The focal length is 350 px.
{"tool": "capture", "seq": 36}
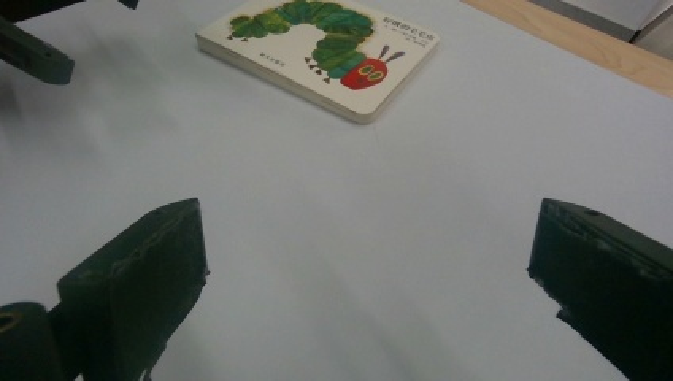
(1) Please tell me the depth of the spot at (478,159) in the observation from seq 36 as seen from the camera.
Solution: I'd say 0.237 m.
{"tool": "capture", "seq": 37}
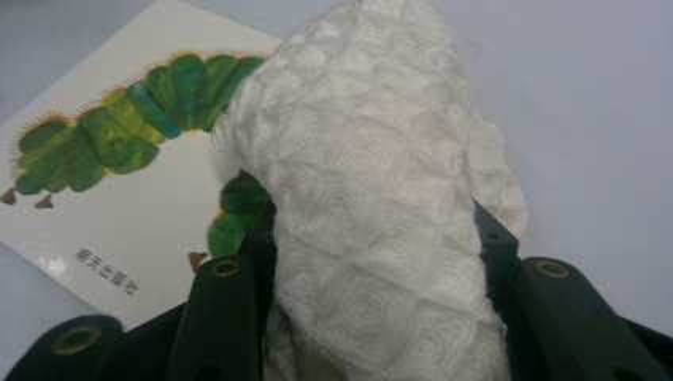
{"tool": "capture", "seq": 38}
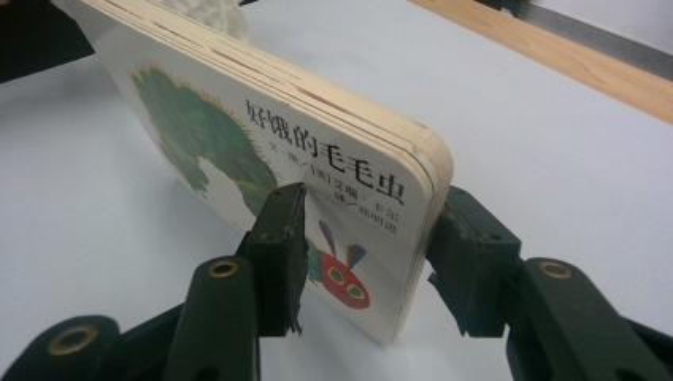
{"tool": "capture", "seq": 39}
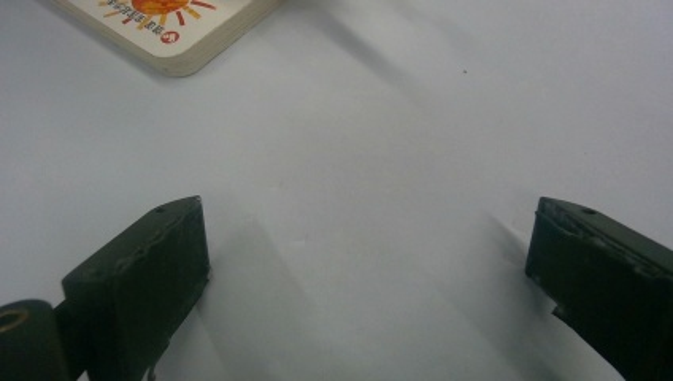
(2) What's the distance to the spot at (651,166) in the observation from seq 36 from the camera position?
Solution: The camera is 0.234 m from the spot at (651,166) in the observation from seq 36.
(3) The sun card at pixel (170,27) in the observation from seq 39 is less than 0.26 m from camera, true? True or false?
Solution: True
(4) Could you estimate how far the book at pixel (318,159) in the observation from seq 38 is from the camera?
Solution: I'd estimate 0.084 m.
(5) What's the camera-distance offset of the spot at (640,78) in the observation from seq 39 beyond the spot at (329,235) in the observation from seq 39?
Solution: Around 0.029 m deeper.
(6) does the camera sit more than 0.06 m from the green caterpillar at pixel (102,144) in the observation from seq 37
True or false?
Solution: True
